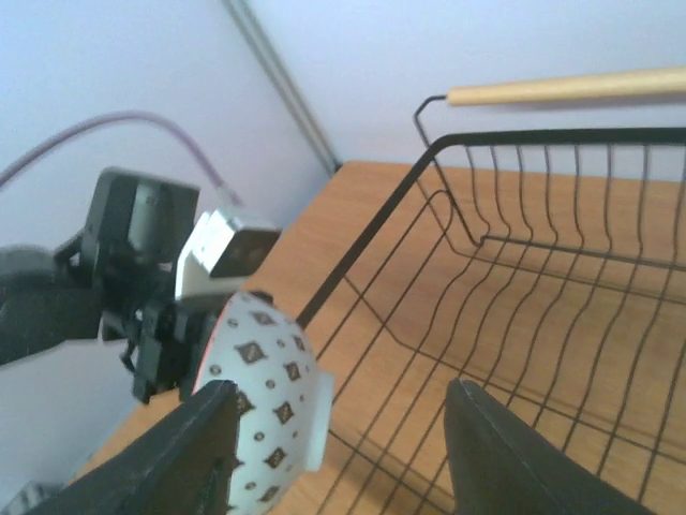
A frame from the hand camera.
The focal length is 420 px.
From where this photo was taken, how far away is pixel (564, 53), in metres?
0.418

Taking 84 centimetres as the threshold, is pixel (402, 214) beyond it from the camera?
no

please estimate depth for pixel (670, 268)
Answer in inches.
15.4

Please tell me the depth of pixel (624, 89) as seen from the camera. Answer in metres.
0.315

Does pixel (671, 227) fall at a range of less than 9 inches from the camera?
no

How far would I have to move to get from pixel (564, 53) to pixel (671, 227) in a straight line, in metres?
0.207

